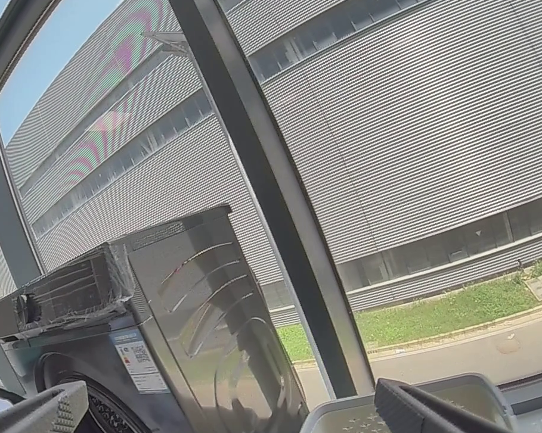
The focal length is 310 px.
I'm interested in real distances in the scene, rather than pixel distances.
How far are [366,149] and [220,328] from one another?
21.11 inches

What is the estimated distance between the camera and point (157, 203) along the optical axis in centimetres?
97.8

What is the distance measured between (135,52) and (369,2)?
756 millimetres

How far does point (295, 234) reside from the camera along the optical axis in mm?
720

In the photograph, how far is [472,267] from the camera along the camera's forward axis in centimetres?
70.8

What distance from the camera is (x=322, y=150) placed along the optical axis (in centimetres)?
78.9

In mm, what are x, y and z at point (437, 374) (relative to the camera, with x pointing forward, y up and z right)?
(762, -432, 474)

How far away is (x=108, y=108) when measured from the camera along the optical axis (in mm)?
1025

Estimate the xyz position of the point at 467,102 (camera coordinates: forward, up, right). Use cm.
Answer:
(65.2, 26.5, 46.2)

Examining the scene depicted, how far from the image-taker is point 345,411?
23.82 inches

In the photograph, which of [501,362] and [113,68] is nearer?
[501,362]

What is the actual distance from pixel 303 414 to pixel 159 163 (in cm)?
85.8

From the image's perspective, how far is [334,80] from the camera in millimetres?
765

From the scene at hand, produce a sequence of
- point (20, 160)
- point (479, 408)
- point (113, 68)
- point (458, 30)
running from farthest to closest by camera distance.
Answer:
point (20, 160) → point (113, 68) → point (458, 30) → point (479, 408)

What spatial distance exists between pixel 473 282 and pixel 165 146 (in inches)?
37.73

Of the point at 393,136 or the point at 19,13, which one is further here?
the point at 19,13

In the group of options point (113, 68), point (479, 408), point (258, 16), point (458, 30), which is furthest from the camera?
point (113, 68)

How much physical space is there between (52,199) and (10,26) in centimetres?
93.6

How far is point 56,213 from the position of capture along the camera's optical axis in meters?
1.252

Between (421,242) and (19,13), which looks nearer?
(421,242)

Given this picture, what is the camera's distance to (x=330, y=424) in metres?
0.604

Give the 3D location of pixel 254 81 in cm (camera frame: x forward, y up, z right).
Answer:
(81.1, 36.7, -3.9)

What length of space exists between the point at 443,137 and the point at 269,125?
1.384 feet
